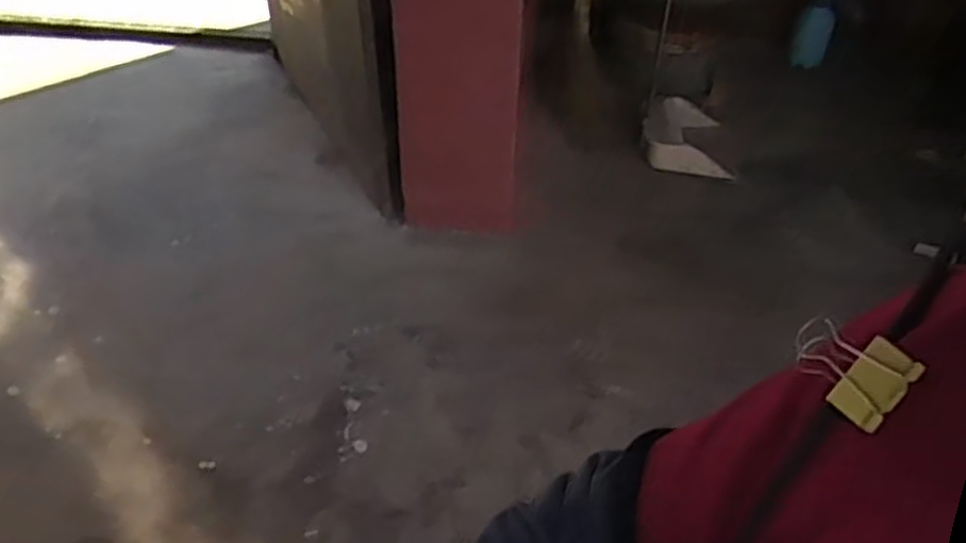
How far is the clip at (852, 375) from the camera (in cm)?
25.5
